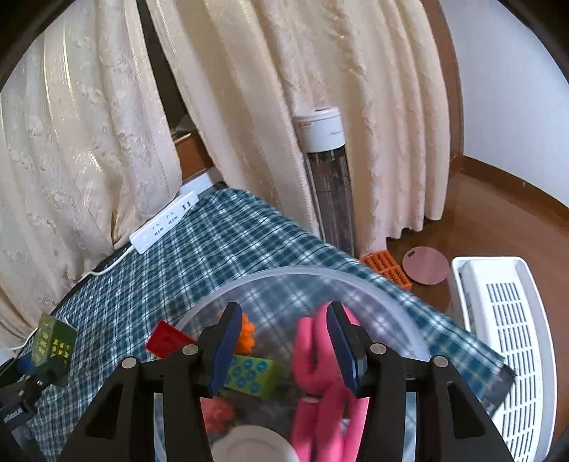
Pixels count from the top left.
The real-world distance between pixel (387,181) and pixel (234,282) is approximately 85 cm.
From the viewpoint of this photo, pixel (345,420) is 10 cm away.
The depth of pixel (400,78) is 60 cm.
